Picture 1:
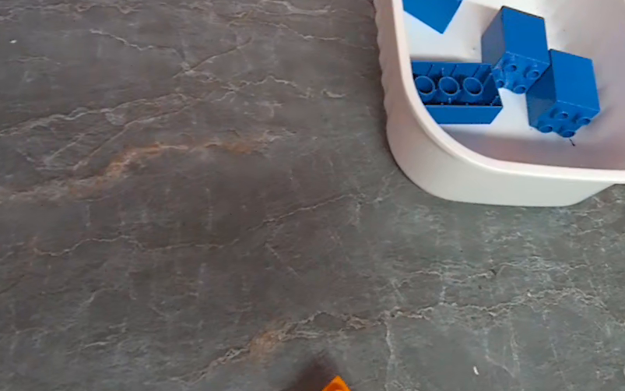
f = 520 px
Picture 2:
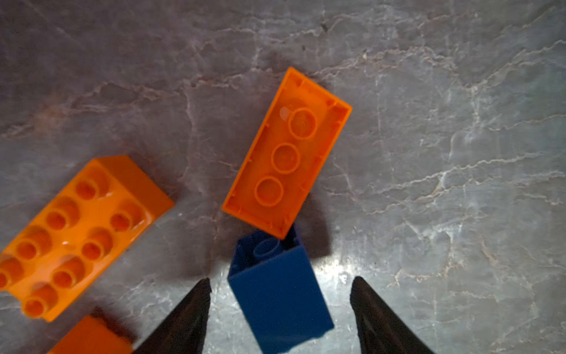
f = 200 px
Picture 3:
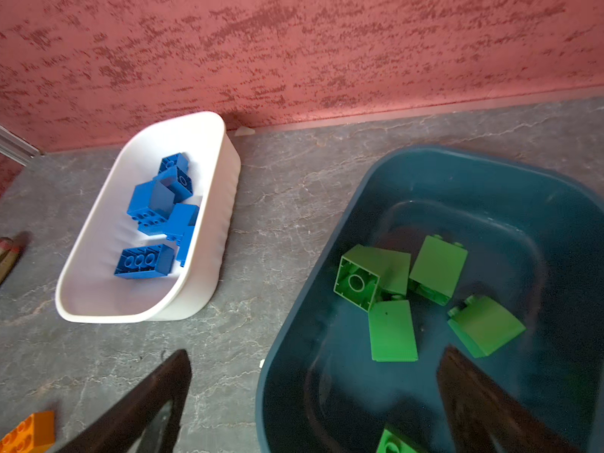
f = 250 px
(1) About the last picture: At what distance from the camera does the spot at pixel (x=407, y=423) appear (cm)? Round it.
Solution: about 19 centimeters
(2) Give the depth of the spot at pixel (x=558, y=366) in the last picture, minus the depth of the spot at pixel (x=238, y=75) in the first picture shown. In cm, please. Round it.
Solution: -16 centimeters
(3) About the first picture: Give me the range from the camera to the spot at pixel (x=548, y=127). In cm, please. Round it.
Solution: about 33 centimeters
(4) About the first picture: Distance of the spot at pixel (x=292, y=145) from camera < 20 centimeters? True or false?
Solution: false
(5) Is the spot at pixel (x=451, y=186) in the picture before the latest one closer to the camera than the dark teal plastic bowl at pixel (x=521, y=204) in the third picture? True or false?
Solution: true
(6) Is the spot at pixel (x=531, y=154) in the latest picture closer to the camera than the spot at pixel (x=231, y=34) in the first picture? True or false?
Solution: true
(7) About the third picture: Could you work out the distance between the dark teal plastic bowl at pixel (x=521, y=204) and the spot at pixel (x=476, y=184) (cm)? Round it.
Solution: about 3 centimeters
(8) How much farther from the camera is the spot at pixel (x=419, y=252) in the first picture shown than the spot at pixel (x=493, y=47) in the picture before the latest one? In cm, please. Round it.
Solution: 19 centimeters
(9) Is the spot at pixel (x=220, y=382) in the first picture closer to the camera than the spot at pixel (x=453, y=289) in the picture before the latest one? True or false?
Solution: false
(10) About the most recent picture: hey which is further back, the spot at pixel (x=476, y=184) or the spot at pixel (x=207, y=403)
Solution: the spot at pixel (x=207, y=403)
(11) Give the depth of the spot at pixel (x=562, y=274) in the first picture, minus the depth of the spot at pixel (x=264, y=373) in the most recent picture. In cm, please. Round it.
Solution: 13 centimeters
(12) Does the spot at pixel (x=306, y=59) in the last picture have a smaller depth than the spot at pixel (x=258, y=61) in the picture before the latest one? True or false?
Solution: false
